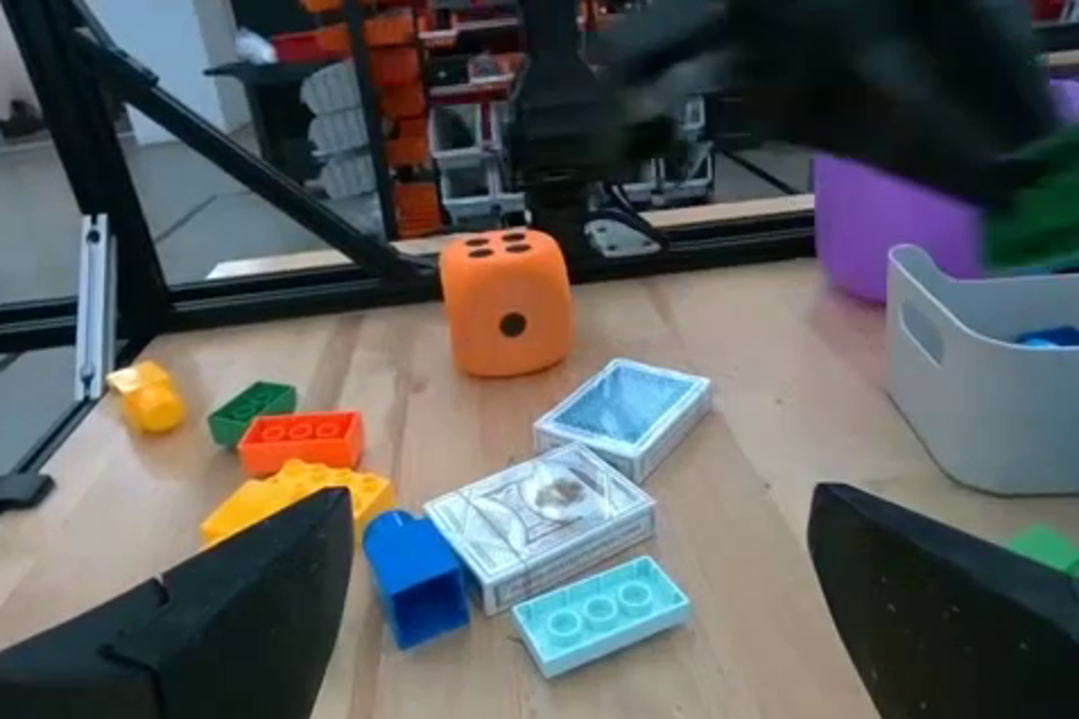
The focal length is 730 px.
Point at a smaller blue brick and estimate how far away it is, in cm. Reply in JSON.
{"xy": [408, 550], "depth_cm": 30.5}
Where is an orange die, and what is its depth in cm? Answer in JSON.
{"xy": [503, 267], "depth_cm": 45.1}
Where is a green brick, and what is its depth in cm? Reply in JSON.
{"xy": [268, 399], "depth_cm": 45.4}
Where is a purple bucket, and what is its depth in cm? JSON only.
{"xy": [876, 213], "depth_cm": 49.1}
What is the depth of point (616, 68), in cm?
19.9
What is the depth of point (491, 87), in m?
2.269
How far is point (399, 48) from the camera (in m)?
2.279
